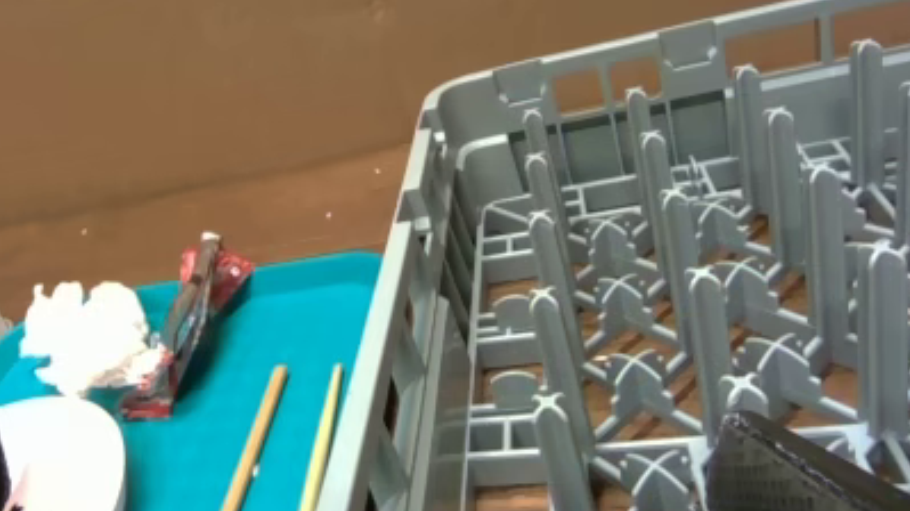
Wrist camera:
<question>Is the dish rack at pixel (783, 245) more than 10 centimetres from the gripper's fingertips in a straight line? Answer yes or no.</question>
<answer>yes</answer>
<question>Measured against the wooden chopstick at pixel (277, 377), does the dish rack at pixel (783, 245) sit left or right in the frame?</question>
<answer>right</answer>
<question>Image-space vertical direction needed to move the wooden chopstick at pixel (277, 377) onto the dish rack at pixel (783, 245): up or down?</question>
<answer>up</answer>
